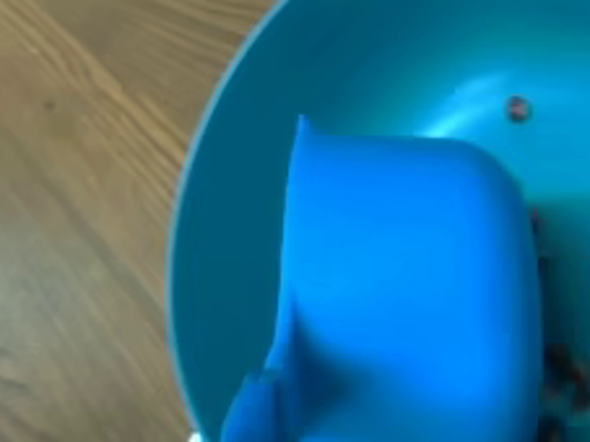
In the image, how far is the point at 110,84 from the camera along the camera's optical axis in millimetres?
467

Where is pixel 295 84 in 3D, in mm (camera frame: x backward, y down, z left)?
(-260, -42, 0)

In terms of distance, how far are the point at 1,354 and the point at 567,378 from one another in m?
0.339

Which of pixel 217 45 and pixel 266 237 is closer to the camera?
pixel 266 237

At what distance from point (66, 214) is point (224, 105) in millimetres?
239

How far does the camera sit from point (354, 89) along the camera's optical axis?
268mm

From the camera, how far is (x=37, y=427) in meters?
0.437

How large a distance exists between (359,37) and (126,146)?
0.220 m

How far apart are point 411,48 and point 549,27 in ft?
0.137

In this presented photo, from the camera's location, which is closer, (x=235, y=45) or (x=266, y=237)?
(x=266, y=237)

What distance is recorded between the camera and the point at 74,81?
491 millimetres

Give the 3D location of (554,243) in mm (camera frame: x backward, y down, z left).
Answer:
(-247, 6, -76)

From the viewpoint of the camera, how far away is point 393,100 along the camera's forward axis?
0.272 meters

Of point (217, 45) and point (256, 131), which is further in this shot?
point (217, 45)

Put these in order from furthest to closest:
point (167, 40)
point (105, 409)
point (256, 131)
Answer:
1. point (167, 40)
2. point (105, 409)
3. point (256, 131)

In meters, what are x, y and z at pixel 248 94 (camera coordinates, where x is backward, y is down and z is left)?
(-0.256, -0.038, 0.014)

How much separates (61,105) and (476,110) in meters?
0.301

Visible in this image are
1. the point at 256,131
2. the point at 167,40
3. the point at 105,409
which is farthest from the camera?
the point at 167,40

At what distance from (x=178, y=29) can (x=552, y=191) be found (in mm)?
253

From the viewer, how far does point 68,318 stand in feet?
1.452

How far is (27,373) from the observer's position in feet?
1.493

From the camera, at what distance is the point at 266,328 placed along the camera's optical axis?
26.2 cm

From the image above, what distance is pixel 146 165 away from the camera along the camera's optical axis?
43.1 cm
